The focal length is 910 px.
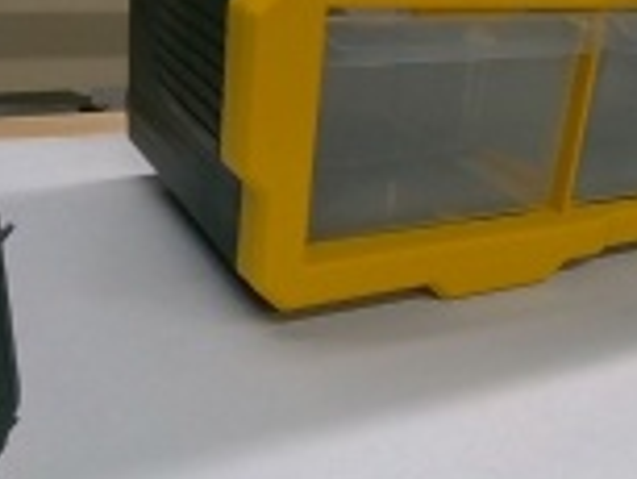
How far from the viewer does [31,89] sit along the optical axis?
1464 millimetres

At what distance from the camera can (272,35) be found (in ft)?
0.846

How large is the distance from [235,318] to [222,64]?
86mm

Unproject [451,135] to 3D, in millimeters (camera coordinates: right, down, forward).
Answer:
(48, -38, 323)

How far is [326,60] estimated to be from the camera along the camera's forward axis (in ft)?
0.886

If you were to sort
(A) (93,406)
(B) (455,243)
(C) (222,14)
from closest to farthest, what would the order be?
(A) (93,406), (C) (222,14), (B) (455,243)

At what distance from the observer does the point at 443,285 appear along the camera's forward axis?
332 millimetres

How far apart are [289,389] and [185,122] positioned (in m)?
0.112

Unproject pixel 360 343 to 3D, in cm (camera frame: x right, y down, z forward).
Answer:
(1.4, 3.4, 30.4)

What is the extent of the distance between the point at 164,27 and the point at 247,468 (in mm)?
176

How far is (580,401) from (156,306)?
144 mm

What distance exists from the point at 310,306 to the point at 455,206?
66 mm

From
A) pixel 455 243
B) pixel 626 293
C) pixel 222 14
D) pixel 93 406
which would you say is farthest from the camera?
pixel 626 293

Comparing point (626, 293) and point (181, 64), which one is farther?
point (626, 293)

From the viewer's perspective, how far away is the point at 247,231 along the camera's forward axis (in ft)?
0.962

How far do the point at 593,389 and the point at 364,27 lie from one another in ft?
0.449

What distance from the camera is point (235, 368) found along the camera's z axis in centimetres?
28.4

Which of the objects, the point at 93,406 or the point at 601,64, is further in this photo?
the point at 601,64

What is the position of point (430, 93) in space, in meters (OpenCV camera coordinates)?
(0.039, -0.051, 0.311)

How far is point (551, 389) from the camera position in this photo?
0.290 meters

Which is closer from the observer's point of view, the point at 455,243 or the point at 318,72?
the point at 318,72

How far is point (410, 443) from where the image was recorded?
25.9 centimetres

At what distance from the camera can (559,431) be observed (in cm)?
26.9
